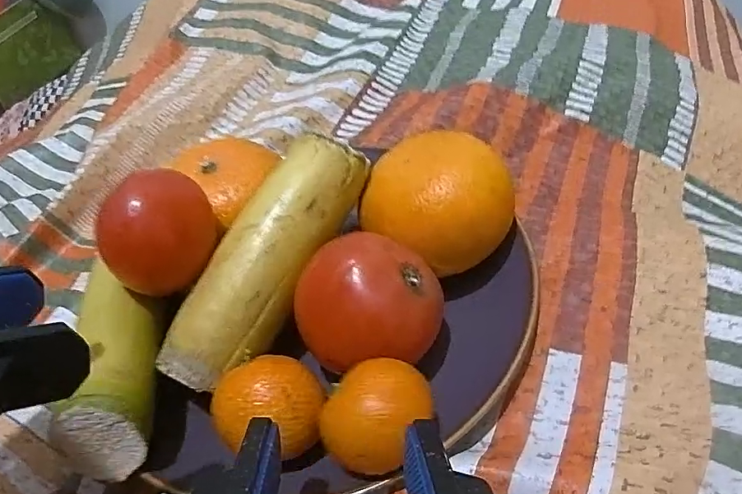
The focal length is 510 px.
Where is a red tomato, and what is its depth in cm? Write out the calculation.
Pixel: (368, 297)
Edges: (294, 308), (441, 291)
Size in the image = sqrt((441 - 294)**2 + (308 - 291)**2) = 148 px
True size ~ 4.8 cm
Depth = focal length * true size / size in the image = 510 * 4.8 / 148 = 16.5 cm
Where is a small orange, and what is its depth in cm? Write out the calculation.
Pixel: (368, 415)
Edges: (344, 465), (407, 364)
Size in the image = sqrt((407 - 344)**2 + (465 - 364)**2) = 119 px
True size ~ 3.4 cm
Depth = focal length * true size / size in the image = 510 * 3.4 / 119 = 14.6 cm
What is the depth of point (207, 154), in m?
0.210
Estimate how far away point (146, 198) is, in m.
0.160
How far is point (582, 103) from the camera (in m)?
0.264
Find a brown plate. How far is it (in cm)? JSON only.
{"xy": [477, 359], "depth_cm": 16.6}
